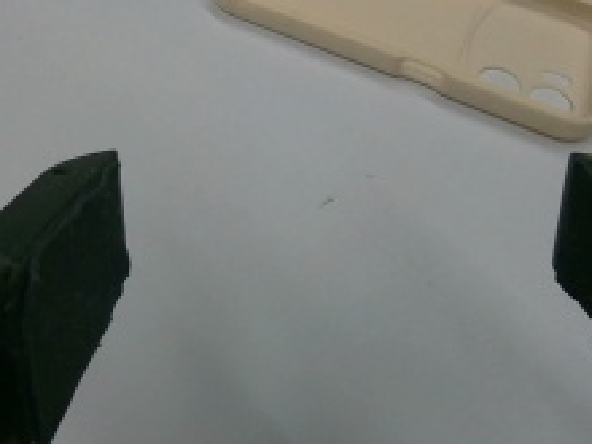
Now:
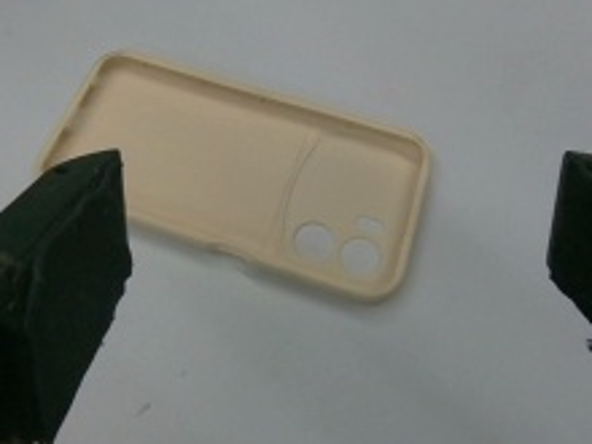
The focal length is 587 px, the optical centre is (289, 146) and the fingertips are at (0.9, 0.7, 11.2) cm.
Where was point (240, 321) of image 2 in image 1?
[429, 138]
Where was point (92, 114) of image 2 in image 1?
out of view
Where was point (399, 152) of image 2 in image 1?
[581, 25]
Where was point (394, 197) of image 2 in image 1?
[579, 60]
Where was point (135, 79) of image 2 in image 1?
out of view
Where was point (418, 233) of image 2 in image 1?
out of view
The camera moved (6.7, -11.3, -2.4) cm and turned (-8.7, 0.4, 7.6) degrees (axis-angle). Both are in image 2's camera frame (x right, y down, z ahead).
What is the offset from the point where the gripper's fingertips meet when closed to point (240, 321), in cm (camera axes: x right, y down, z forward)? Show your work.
Match in image 1: (429, 138)
Lens distortion: small
With the camera's turn undone = (429, 138) rotated by (8.7, -0.4, -7.6) degrees = (419, 30)
Parallax in y = 30 - 321 = -291 px
Pixels from centre = 30 - 146 = -116 px
Depth = (focal length * move down - pixels from centre * move ahead) / parallax = (587 * (-11.3) - (-116) * (-2.4)) / (-291) = (-6633.1 - 278.4) / (-291) = -6911.5 / (-291) = 23.8 cm
Right of the camera = (x - centre x) * depth / focal length = (240 - 289) * 23.8 / 587 = -2.0 cm
Down from the camera = (y - centre y) * depth / focal length = (321 - 146) * 23.8 / 587 = 7.1 cm
From the fingertips = (right, down, depth) - fingertips = (-2.0, 7.1, 23.8) - (0.9, 0.7, 11.2) = (-2.9, 6.4, 12.6) cm
Is that point where the fingertips would close? no
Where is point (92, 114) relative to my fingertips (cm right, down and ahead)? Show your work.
Match in image 1: out of view, so can't triangulate
Depth by eye ≈ 28.3 cm
Right of the camera = (x - centre x) * depth / focal length = (92 - 289) * 28.3 / 587 = -9.5 cm
Down from the camera = (y - centre y) * depth / focal length = (114 - 146) * 28.3 / 587 = -1.5 cm
From the fingertips = (right, down, depth) - fingertips = (-9.5, -1.5, 28.3) - (0.9, 0.7, 11.2) = (-10.4, -2.2, 17.1) cm
Is that point where the fingertips would close? no
